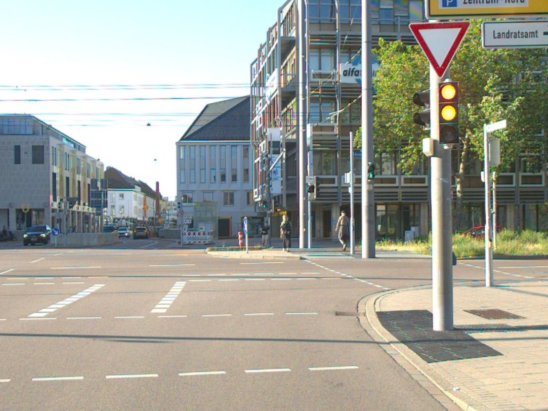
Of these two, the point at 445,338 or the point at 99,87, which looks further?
the point at 99,87

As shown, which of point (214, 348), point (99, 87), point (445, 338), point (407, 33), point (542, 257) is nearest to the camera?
point (214, 348)

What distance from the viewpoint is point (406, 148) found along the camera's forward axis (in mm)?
62107

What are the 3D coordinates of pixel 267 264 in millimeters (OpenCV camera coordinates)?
(-214, 1796, 25939)

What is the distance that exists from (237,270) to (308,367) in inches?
616

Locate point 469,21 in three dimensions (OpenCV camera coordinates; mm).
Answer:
(2675, -2403, 11244)

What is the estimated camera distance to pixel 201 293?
16991 mm

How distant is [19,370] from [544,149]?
214 feet

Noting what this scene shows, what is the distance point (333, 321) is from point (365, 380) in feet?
14.7

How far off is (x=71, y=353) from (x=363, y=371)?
11.1 feet

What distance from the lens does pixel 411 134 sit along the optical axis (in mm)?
60600

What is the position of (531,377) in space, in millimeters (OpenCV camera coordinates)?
(2432, 1554, 7714)

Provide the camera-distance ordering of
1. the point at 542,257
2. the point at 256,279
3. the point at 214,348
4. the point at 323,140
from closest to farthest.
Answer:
the point at 214,348 → the point at 256,279 → the point at 542,257 → the point at 323,140

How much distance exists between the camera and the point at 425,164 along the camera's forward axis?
224ft

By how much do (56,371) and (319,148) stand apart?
58.4m

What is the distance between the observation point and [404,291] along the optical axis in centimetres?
1750

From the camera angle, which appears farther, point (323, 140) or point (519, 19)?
point (323, 140)

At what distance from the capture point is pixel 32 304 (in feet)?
48.5

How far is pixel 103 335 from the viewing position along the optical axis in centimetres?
1074

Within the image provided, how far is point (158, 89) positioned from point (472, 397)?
2845 cm

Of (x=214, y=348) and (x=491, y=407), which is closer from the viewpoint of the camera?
(x=491, y=407)

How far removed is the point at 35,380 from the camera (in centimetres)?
776

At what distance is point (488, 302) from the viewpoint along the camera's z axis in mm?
14616
